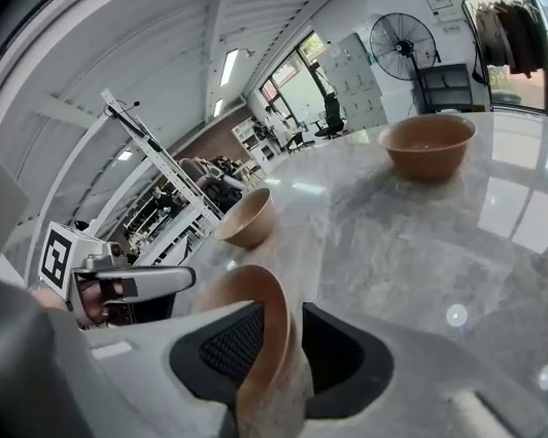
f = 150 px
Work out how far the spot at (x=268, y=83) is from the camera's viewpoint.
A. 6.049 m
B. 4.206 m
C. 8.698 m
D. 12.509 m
B. 4.206 m
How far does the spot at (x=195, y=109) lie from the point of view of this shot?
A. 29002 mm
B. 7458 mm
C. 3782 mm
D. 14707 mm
C. 3782 mm
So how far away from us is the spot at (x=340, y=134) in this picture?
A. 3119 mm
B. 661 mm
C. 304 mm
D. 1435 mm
A. 3119 mm
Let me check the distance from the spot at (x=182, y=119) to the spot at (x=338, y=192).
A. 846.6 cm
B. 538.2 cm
B. 538.2 cm
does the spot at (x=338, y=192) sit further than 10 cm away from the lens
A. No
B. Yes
B. Yes
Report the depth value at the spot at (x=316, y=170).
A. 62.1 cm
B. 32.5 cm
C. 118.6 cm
B. 32.5 cm
